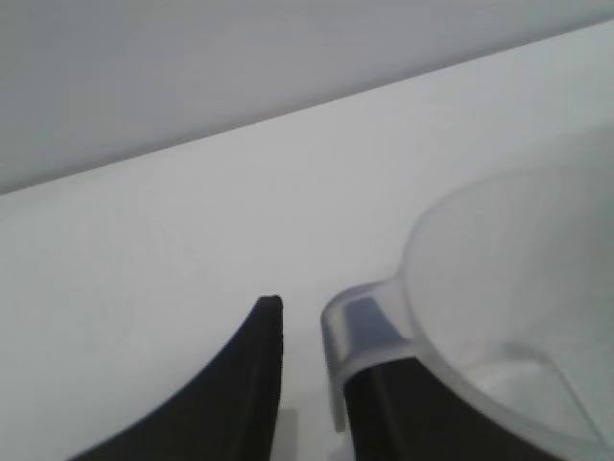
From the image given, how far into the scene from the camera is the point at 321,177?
0.281 m

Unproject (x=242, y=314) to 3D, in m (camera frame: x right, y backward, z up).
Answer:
(-0.030, -0.212, -0.041)

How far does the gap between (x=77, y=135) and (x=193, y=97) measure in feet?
0.253

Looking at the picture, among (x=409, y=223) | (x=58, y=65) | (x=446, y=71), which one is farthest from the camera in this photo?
(x=446, y=71)

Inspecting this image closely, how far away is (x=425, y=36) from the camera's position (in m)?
0.343

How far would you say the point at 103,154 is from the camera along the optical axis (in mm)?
329

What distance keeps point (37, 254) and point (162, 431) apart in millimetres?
236

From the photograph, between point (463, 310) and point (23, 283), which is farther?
point (23, 283)

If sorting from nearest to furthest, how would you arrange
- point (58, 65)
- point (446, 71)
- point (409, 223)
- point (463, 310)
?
point (463, 310)
point (409, 223)
point (58, 65)
point (446, 71)

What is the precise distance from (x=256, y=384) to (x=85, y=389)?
0.477 ft

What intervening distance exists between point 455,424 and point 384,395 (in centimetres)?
1.2

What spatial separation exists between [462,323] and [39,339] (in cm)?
18.0

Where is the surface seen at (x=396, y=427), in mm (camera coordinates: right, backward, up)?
(12, -69, -29)

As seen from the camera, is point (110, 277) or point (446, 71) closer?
point (110, 277)

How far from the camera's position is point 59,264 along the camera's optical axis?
0.257 metres

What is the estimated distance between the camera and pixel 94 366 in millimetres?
203

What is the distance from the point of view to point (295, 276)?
0.225 metres

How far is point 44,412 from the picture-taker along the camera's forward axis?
0.624ft

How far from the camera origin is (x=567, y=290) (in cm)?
19.7

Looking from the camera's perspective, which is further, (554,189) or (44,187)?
(44,187)

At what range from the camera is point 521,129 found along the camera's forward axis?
28.8 centimetres

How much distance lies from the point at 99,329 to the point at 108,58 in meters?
0.166

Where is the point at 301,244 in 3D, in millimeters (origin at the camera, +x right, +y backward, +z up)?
(-6, -240, -13)
